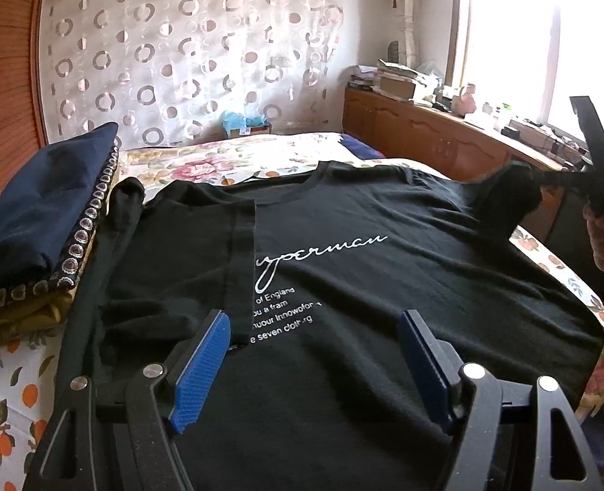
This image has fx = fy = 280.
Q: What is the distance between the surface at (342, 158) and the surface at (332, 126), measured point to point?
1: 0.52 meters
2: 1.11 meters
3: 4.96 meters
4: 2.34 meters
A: 2
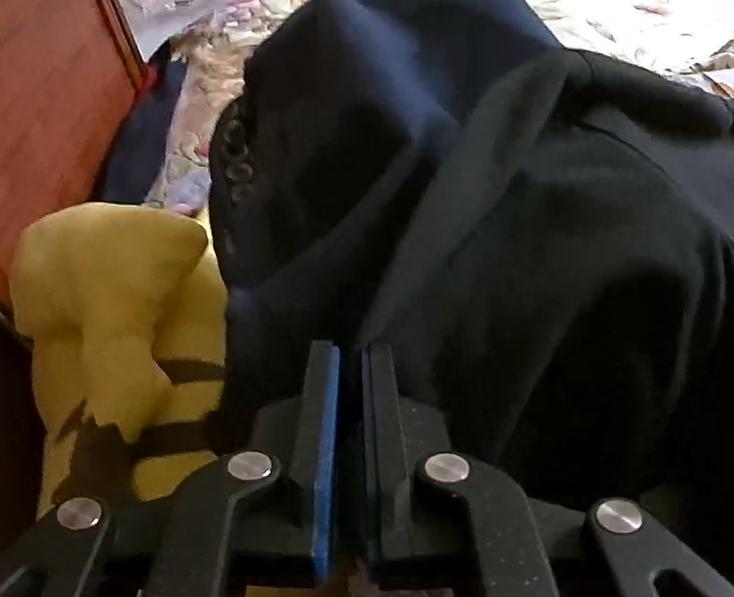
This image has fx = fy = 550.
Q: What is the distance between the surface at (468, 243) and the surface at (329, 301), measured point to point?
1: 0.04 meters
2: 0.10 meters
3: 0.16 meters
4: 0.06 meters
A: 1
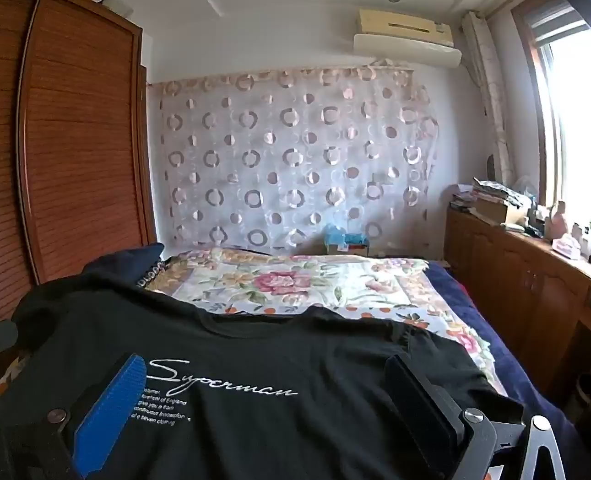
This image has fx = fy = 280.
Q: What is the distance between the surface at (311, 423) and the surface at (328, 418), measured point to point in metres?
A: 0.02 meters
